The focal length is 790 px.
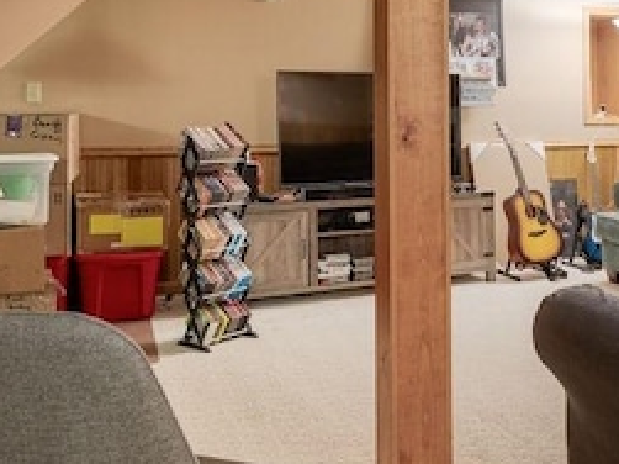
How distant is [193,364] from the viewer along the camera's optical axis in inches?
156

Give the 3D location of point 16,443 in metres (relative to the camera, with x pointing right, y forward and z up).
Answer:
(-0.32, 1.03, -0.23)

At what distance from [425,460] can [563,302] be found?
68 centimetres

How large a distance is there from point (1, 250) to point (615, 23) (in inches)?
187

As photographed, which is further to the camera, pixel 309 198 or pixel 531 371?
pixel 309 198

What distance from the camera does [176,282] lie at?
17.6 feet

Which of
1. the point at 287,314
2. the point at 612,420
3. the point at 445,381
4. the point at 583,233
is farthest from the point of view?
the point at 583,233

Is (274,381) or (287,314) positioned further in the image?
(287,314)

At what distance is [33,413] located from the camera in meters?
1.01

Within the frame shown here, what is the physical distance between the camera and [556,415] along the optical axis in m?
3.04

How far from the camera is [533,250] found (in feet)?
17.5

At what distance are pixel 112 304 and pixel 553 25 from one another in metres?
3.78

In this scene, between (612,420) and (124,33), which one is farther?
(124,33)

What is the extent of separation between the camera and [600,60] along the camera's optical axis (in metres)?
6.48

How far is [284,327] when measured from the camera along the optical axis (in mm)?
4504

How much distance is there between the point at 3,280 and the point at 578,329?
2.16m

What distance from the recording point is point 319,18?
548 cm

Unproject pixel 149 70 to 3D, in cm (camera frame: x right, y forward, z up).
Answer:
(-99, 525, 105)

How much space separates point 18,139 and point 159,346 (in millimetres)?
1345

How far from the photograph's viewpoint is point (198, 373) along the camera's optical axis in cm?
381

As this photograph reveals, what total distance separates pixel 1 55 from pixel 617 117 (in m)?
5.67

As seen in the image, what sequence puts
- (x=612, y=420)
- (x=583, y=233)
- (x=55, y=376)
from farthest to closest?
(x=583, y=233) > (x=612, y=420) > (x=55, y=376)

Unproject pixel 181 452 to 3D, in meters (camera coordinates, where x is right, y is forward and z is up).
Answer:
(-0.14, 1.05, -0.26)
